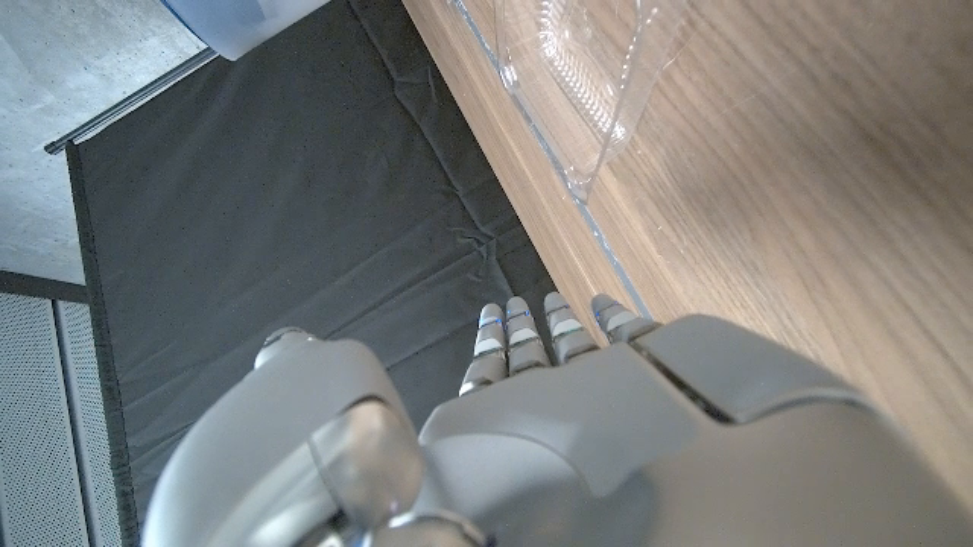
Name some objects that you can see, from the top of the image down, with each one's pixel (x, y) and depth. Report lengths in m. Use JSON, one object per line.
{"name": "clear plastic container", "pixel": [586, 72], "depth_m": 0.235}
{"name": "black fabric curtain", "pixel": [326, 180], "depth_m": 0.706}

